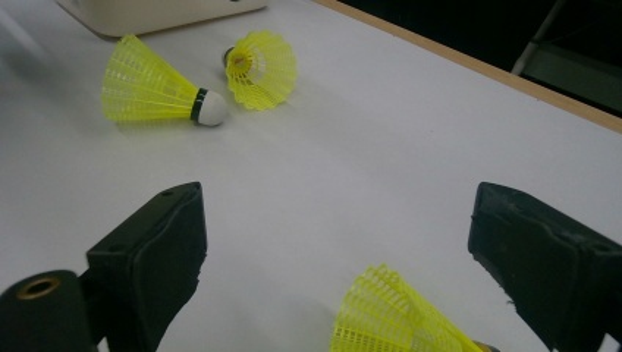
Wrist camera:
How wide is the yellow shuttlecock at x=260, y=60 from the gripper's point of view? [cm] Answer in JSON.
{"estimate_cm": 6.0}
